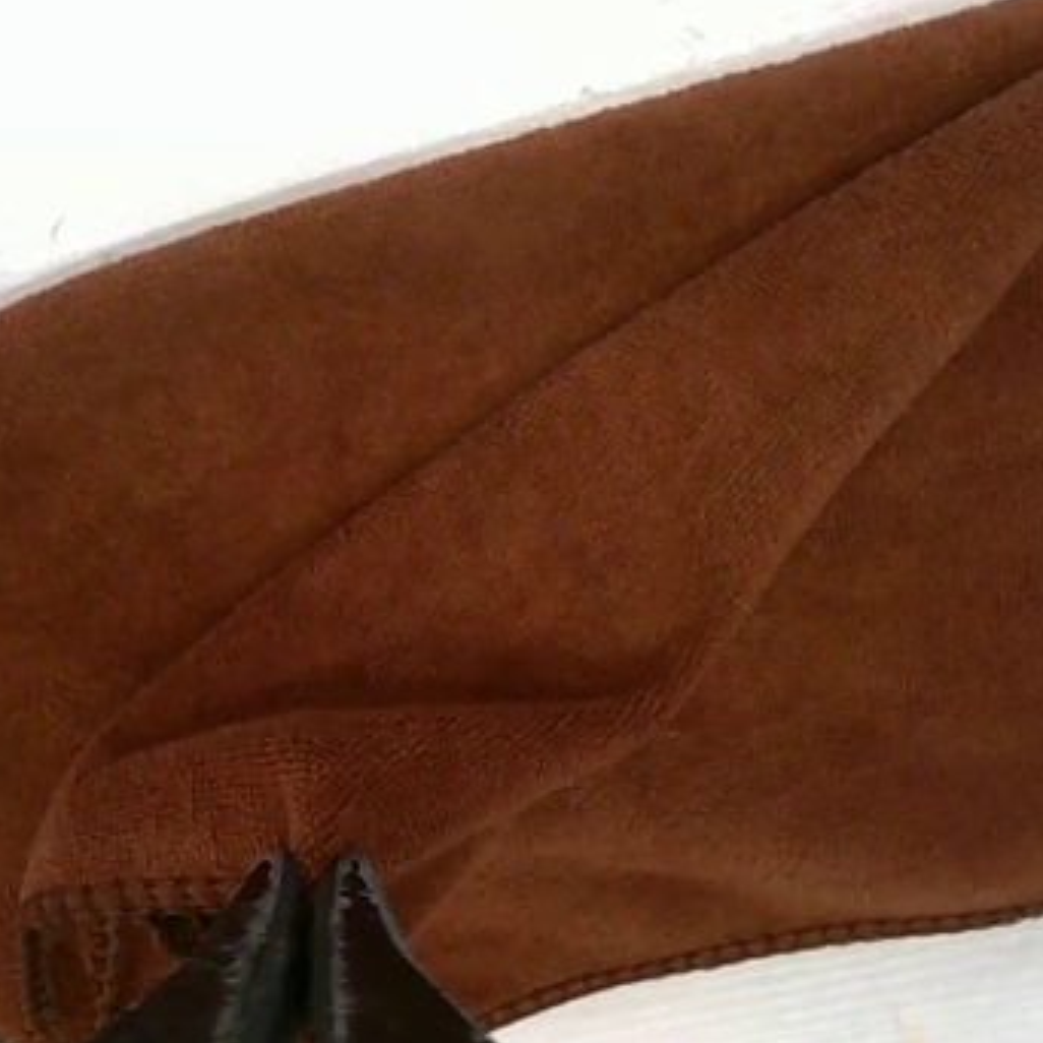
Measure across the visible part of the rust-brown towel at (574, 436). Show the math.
True size ≈ 14.1 cm
Edge pixels: (492, 148), (722, 958)
Apparent size = √((722 − 492)² + (958 − 148)²) = 842 px
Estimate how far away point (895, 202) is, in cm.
15.9
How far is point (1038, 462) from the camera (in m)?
0.181
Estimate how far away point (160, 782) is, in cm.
17.8
